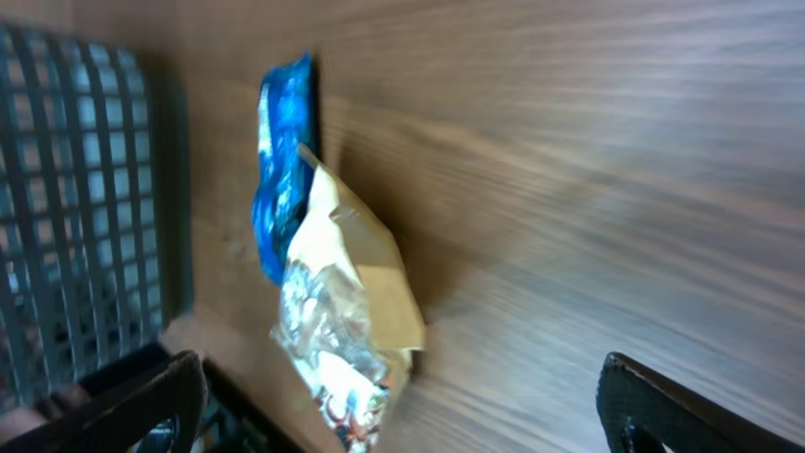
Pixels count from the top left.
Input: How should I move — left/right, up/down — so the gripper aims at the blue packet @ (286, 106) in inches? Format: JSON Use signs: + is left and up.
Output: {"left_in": 3.4, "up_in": 1.0}
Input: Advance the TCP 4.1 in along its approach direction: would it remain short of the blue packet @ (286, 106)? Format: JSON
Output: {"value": true}
